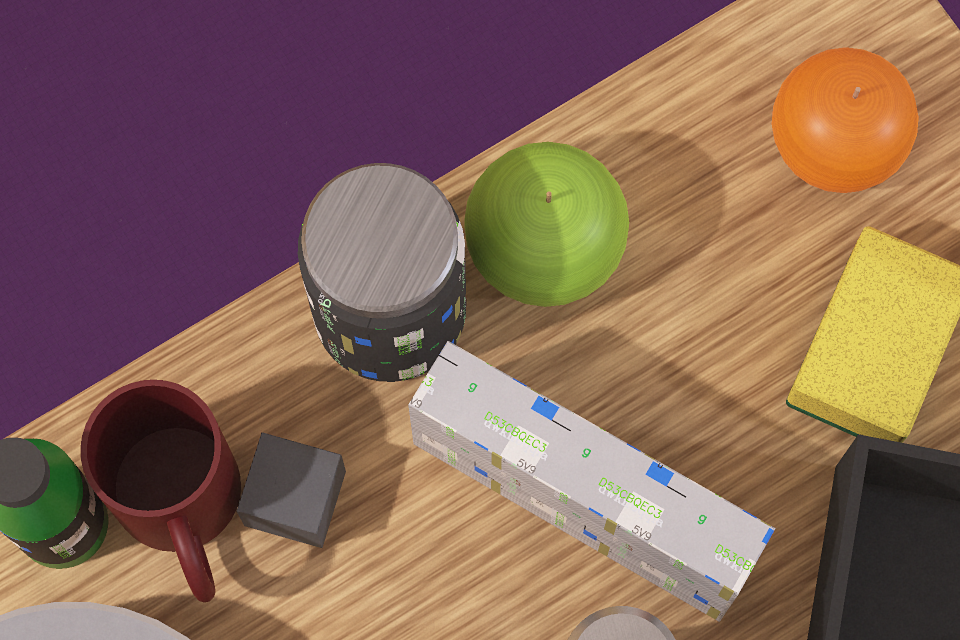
the cube located at <291, 490> breadth	0.05 meters
dist the cube located at <291, 490> to the mug located at <161, 468>	0.08 meters
